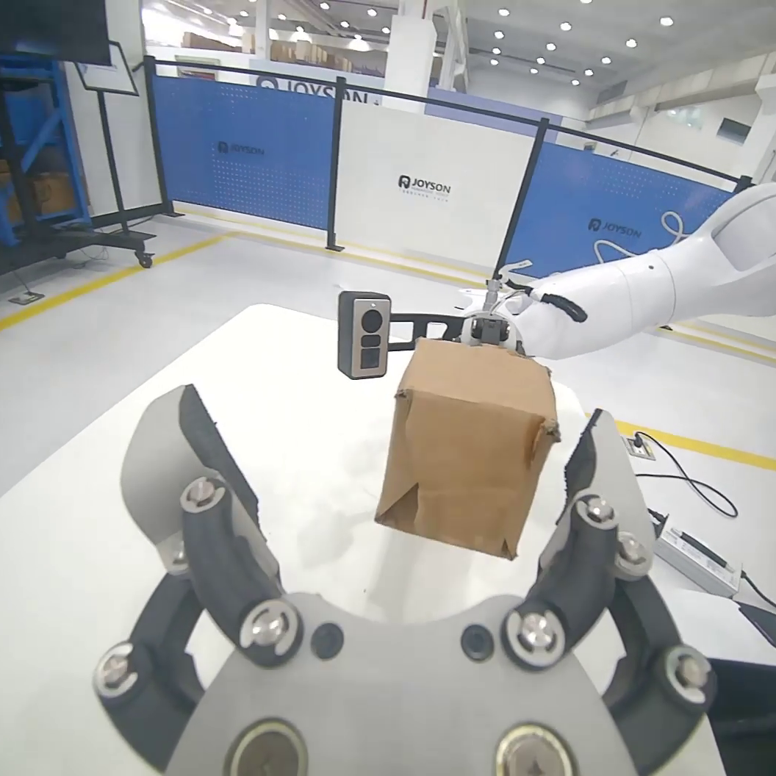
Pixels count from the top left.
Which one would leave less free room on a small plate if set down on it, the blue fence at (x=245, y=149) or the cardboard at (x=473, y=435)?
The blue fence
Would a photo of the cardboard at (x=473, y=435) taken from the same distance as one of the blue fence show it larger?
No
